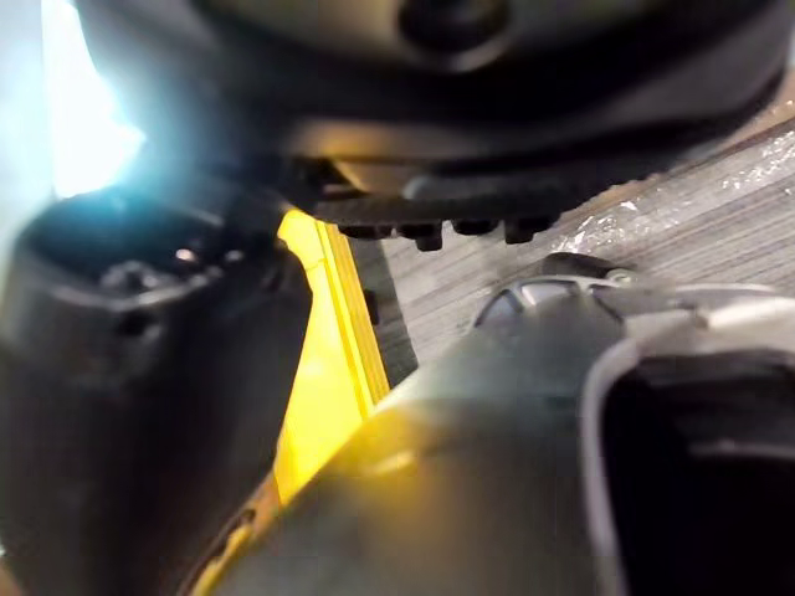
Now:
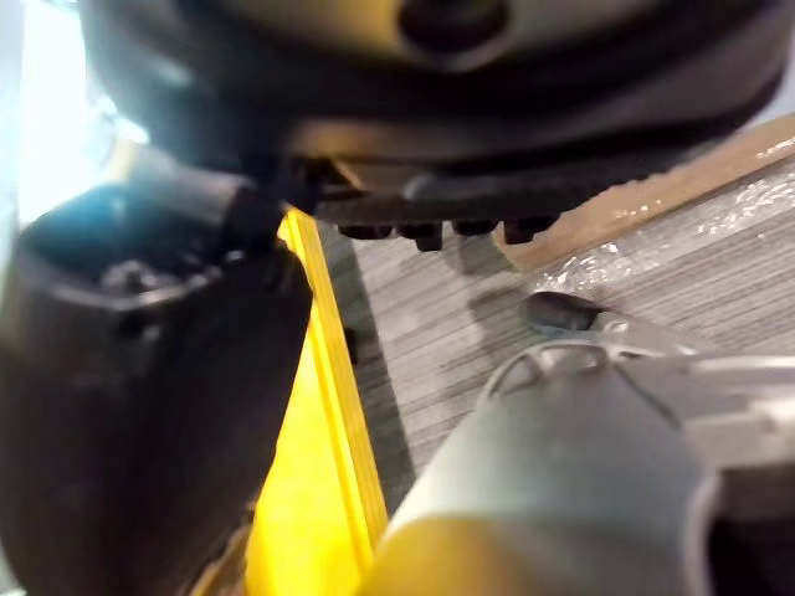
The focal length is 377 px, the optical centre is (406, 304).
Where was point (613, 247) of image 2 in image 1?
[632, 205]
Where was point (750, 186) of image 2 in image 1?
[779, 139]
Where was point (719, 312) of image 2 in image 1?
[739, 270]
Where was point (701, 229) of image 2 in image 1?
[725, 184]
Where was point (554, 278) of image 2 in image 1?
[570, 239]
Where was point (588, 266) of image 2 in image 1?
[605, 225]
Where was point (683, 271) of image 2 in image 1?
[704, 228]
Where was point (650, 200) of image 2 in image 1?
hidden
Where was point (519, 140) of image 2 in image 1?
on the gripper
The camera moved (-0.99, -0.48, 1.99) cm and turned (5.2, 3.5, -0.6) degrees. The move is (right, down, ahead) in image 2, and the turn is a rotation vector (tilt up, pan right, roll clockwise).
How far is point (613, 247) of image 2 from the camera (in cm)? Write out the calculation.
Match in image 1: (632, 205)
Lens distortion: small
Corrected for the turn = (632, 205) rotated by (-5.2, -3.5, 0.6) degrees = (599, 246)
Parallax in x = 599 − 613 = -14 px
Pixels from centre = 599 − 406 = 193 px
Depth = (focal length × move right − pixels from centre × move ahead) / parallax = (377 × (-0.99) − 193 × 1.99) / (-14) = (-373.23 − 384.07) / (-14) = -757.3 / (-14) = 54.1 cm
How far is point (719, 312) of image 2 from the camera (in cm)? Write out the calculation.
Match in image 1: (739, 270)
Lens distortion: small
Corrected for the turn = (739, 270) rotated by (-5.2, -3.5, 0.6) degrees = (699, 308)
Parallax in x = 699 − 719 = -20 px
Pixels from centre = 699 − 406 = 293 px
Depth = (focal length × move right − pixels from centre × move ahead) / parallax = (377 × (-0.99) − 293 × 1.99) / (-20) = (-373.23 − 583.07) / (-20) = -956.3 / (-20) = 47.8 cm
